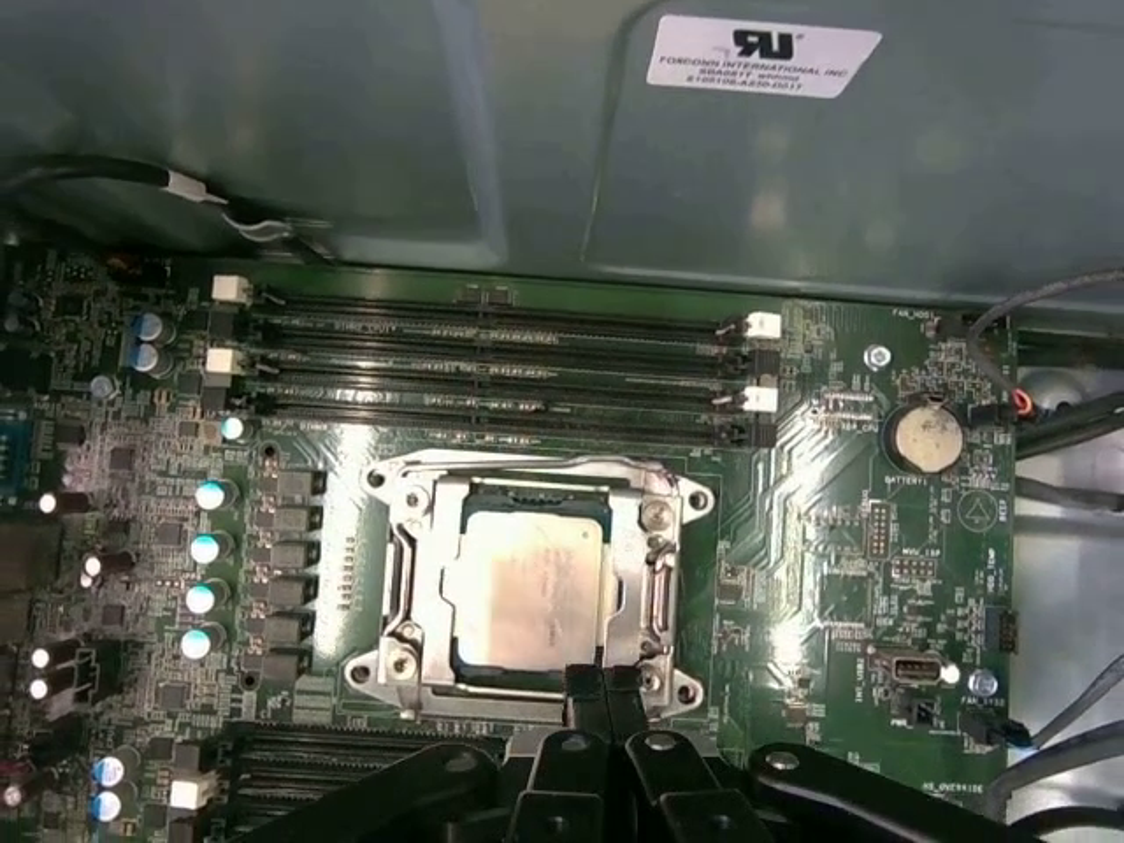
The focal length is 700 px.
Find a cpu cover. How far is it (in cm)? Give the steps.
Position in the image: (666, 589)
Endpoints: (386, 578), (677, 594)
Span in the image = √((677 - 386)² + (594 - 578)²) = 291 px
True span ≈ 8.2 cm
Distance = focal length × true span / span in the image = 700 × 8.2 / 291 = 19.7 cm
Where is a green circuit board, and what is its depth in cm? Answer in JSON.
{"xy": [843, 441], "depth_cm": 20.7}
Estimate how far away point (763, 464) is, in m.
0.206
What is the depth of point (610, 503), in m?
0.198
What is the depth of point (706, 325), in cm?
20.5
